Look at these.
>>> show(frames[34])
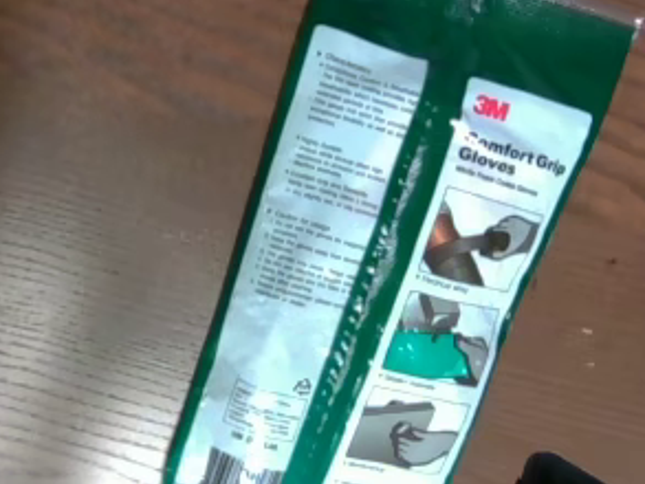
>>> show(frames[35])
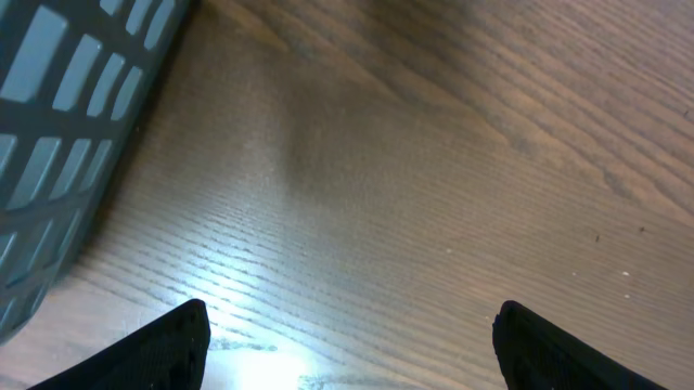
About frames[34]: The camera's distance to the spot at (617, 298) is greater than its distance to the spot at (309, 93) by 0.06 metres.
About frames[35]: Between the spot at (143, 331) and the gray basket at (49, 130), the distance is 0.09 metres.
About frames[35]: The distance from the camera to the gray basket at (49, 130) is 0.12 metres.
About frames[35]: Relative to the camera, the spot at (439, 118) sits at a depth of 0.24 metres.
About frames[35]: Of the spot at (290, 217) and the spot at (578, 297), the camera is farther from the spot at (578, 297).
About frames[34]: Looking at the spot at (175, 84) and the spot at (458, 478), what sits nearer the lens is the spot at (175, 84).
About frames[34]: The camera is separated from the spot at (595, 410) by 0.38 metres.
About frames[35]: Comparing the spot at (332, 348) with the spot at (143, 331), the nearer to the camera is the spot at (143, 331).
